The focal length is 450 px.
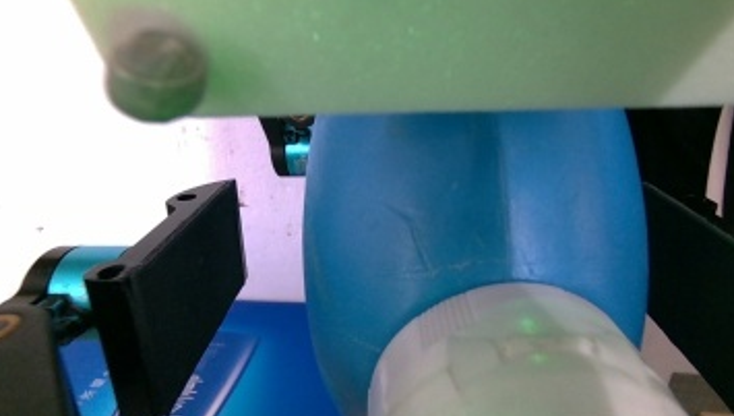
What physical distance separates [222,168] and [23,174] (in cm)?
14.4

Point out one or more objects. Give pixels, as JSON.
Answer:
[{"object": "pale cap", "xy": [526, 377]}]

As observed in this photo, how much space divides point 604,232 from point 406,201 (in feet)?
0.10

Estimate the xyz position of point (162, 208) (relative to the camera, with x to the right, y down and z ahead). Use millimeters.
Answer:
(-150, 0, 337)

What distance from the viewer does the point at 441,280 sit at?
6.4cm

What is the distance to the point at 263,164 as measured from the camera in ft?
1.06

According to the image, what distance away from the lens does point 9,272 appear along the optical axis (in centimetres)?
36.2

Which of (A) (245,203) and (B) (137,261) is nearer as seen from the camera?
(B) (137,261)

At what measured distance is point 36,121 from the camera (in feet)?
1.05

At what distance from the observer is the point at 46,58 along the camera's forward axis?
1.003 ft

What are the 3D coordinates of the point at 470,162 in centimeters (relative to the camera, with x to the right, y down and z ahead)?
(1.5, -0.7, 6.5)

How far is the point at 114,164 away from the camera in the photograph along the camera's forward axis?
0.33 metres

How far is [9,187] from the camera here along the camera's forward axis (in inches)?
13.30

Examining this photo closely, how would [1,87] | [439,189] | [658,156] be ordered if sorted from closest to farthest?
[439,189]
[1,87]
[658,156]

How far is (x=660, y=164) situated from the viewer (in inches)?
15.22

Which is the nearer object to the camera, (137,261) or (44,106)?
(137,261)

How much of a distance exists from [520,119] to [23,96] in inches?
14.29

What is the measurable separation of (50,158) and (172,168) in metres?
0.09
